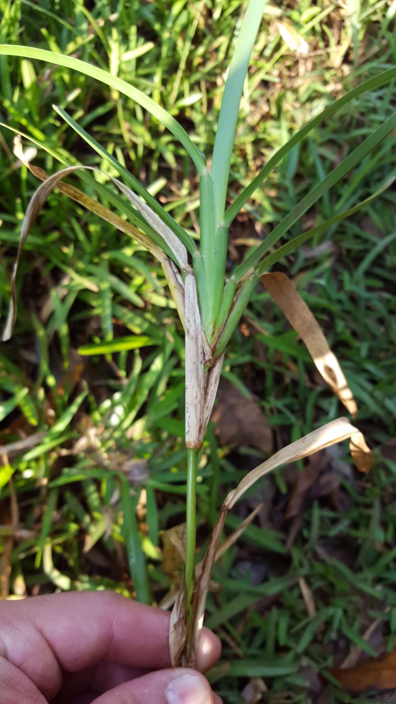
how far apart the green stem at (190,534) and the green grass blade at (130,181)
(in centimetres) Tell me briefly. Approximately 10.7 centimetres.
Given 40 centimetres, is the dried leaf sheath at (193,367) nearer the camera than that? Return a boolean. True
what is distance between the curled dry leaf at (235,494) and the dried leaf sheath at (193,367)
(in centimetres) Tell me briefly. Approximately 4.3 centimetres.
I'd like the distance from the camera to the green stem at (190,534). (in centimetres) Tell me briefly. 17.0 centimetres, roughly.
